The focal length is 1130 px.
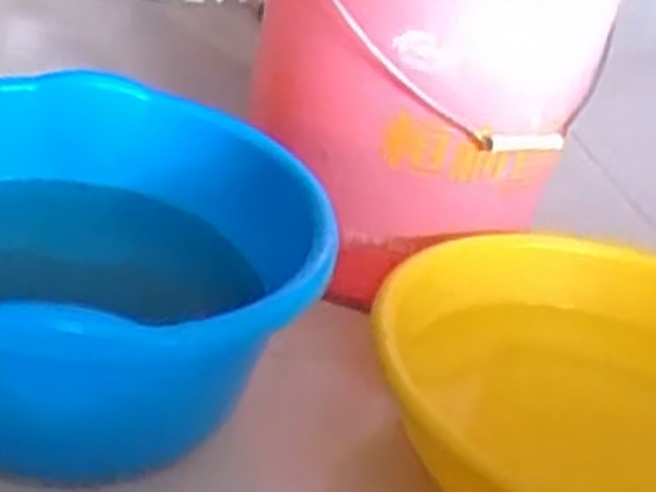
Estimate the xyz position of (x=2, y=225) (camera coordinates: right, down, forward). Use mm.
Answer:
(-269, -16, 911)

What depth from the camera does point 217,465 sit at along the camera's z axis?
0.85 metres

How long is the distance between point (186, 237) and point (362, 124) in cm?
17.8

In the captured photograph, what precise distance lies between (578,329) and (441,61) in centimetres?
24.7

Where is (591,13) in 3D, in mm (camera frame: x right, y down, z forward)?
(197, -176, 883)

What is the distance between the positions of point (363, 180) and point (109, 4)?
95.4cm

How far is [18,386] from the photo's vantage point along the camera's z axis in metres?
0.65

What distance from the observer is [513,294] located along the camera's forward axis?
94.1 centimetres

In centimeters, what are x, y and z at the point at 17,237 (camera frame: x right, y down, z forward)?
(-25.8, -0.7, 91.7)

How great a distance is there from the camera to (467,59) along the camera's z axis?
875 mm

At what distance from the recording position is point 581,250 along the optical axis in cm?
95.0

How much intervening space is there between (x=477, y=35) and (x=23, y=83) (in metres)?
0.36

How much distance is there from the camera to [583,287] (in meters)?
0.95

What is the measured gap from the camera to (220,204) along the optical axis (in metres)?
0.93

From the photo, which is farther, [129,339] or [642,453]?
[642,453]

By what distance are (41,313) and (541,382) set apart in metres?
0.47

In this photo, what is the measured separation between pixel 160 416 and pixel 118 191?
283 mm

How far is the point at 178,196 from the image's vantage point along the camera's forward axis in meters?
0.93

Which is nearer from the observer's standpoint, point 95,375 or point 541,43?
point 95,375

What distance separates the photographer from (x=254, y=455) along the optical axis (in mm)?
864
